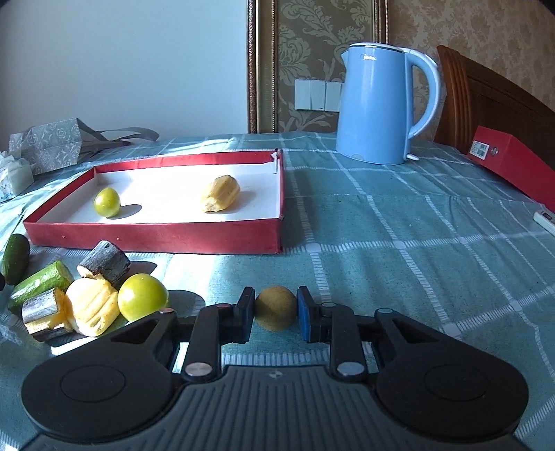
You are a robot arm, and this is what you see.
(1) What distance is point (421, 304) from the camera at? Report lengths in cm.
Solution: About 17.0 centimetres
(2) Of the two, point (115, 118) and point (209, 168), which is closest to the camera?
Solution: Point (209, 168)
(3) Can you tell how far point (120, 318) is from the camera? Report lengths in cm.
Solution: About 15.5 centimetres
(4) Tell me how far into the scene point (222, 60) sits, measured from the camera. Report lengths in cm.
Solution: About 62.7 centimetres
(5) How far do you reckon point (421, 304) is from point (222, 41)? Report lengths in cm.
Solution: About 78.5 centimetres
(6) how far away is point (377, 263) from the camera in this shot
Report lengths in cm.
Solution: About 21.2 centimetres
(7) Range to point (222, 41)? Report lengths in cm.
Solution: About 59.6 centimetres
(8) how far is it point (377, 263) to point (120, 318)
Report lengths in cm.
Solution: About 21.1 centimetres
